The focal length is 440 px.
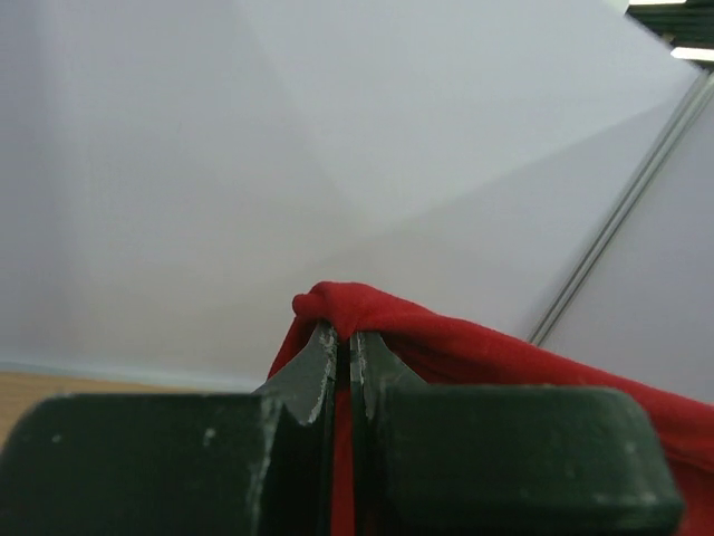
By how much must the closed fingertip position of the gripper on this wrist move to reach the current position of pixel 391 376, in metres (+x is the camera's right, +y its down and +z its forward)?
(0.010, 0.004, -0.058)

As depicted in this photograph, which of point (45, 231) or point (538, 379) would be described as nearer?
point (538, 379)

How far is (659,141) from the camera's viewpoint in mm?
950

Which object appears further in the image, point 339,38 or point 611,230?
point 611,230

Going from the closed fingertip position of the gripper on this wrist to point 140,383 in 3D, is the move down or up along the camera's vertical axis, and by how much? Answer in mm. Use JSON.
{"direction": "down", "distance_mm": 197}

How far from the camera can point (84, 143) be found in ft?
2.075

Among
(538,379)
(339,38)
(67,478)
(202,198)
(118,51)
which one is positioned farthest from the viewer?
(202,198)

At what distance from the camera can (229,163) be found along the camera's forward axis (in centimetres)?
70.9

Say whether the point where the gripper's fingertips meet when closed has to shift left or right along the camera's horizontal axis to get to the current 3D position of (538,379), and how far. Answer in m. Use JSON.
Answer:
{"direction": "right", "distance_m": 0.058}

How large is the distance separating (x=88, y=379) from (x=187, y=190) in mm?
401

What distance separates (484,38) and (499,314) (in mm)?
611

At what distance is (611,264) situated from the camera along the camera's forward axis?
1.014 metres

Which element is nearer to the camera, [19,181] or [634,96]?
[19,181]

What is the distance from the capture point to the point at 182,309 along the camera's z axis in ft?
2.645

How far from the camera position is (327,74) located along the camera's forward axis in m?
0.688

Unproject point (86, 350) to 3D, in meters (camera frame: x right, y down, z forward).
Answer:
(-0.493, 0.144, 0.788)

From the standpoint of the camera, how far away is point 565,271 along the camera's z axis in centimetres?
106.4

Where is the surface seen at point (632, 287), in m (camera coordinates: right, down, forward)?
(0.606, 0.038, 0.961)

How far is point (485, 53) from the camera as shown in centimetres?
74.7

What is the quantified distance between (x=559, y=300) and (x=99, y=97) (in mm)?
1045

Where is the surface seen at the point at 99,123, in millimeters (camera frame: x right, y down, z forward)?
(-374, -213, 627)

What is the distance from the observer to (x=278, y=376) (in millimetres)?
92

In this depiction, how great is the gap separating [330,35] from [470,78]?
0.846 ft

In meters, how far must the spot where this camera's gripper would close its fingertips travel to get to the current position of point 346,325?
0.019

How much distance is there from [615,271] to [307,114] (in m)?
0.779

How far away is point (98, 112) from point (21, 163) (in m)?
0.133

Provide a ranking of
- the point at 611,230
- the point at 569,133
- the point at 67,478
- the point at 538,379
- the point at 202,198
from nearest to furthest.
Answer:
the point at 67,478 < the point at 538,379 < the point at 202,198 < the point at 569,133 < the point at 611,230
